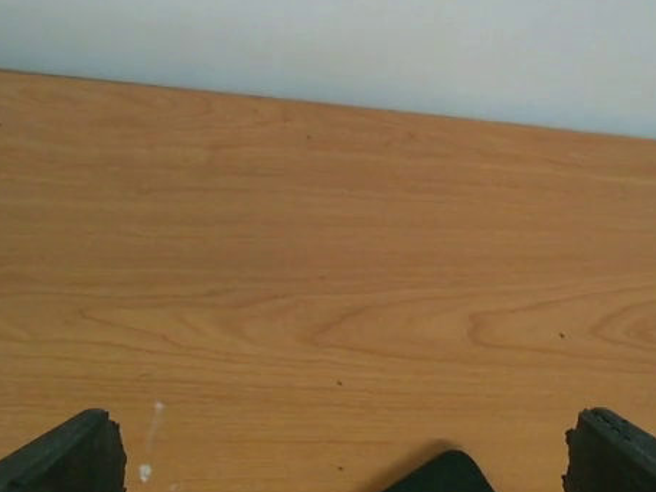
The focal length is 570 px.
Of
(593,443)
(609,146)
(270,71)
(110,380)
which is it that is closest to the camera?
(593,443)

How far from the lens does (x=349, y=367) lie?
34.2cm

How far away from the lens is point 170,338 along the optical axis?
333 millimetres

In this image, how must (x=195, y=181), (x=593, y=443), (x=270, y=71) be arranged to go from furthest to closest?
(x=270, y=71) → (x=195, y=181) → (x=593, y=443)

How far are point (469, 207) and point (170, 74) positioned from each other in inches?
9.99

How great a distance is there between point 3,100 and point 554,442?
17.30 inches

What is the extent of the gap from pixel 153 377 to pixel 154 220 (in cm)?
10.8

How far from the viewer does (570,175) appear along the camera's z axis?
0.469m

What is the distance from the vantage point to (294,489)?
0.981ft

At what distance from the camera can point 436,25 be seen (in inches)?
16.14

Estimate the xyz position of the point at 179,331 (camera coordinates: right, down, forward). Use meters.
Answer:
(-0.088, 0.050, 0.336)

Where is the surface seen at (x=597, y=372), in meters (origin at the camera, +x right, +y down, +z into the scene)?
(0.178, 0.084, 0.369)

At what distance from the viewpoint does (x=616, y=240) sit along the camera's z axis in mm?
437

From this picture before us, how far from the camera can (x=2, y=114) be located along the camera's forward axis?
401 millimetres

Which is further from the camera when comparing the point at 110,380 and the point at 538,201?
the point at 538,201

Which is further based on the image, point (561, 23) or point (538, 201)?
point (538, 201)

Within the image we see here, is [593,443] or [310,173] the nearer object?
[593,443]

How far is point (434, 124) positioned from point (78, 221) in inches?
11.27

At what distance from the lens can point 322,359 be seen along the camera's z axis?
34.2cm

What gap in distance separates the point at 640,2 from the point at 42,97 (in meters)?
0.442

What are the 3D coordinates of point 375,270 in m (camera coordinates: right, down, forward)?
(0.032, 0.017, 0.383)

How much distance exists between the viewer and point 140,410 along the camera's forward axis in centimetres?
30.8

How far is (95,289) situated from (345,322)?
153 mm
